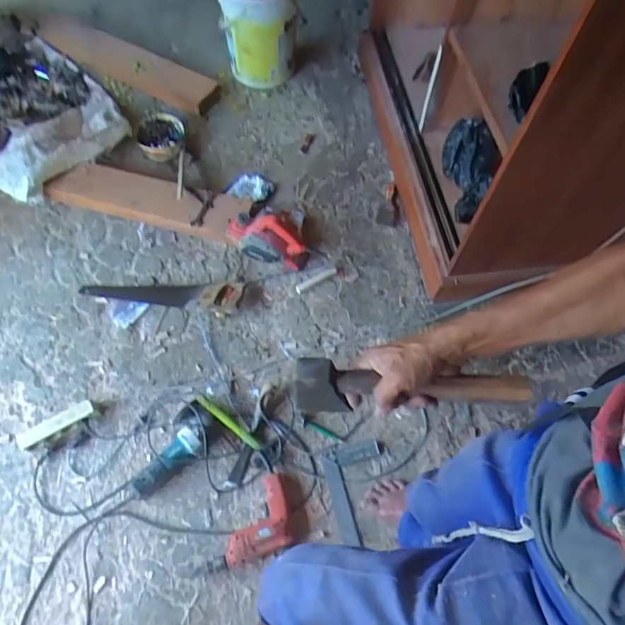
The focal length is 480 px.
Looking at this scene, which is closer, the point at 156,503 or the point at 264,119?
the point at 156,503

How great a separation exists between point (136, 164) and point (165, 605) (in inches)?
52.58

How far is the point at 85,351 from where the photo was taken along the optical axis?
4.527 feet

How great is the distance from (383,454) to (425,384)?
795 mm

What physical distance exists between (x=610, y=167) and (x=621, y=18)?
35.0 cm

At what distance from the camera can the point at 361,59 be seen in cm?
207.8

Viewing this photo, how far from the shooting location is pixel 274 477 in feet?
3.860

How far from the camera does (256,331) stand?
4.713ft

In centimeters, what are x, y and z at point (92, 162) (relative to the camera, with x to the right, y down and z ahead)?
(-73.2, -50.1, 159.1)

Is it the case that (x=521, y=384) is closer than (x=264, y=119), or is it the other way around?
(x=521, y=384)

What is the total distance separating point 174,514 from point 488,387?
94.9 centimetres

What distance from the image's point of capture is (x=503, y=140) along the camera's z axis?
49.92 inches

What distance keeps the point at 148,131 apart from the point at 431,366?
5.288 feet

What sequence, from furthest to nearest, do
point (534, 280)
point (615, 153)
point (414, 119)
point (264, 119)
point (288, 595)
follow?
point (264, 119), point (414, 119), point (534, 280), point (615, 153), point (288, 595)

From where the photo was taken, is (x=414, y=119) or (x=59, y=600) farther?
(x=414, y=119)

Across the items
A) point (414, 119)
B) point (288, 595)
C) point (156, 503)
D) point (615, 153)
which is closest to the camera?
point (288, 595)

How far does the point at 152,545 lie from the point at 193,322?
60.6 centimetres

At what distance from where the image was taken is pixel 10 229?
1.491 m

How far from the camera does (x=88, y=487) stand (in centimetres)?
121.1

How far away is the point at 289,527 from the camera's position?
1.179 m

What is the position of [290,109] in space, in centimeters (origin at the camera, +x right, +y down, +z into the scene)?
(-8.4, -79.4, 187.0)

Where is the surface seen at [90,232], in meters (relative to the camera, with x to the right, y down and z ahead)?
(-0.718, -0.260, 1.547)

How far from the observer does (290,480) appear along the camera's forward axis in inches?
48.40
